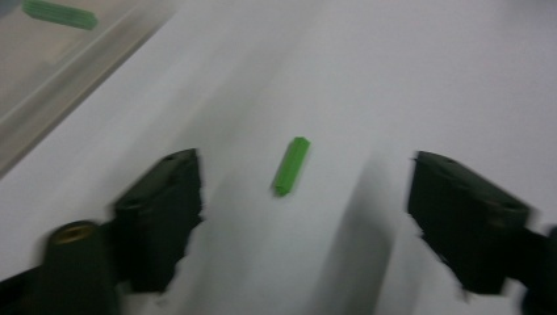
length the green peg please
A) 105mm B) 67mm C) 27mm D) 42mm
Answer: C)
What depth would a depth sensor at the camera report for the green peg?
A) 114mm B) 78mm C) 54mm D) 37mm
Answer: A)
